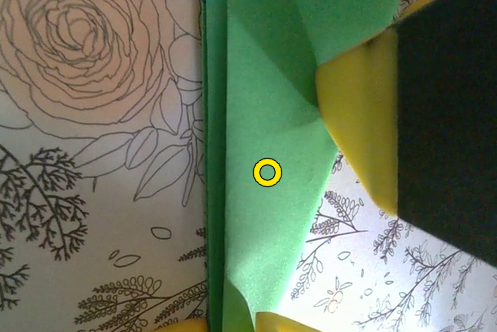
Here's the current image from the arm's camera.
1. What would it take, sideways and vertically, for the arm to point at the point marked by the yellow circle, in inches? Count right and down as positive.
[0.4, -1.6]
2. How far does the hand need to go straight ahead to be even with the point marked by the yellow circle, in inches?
0.8
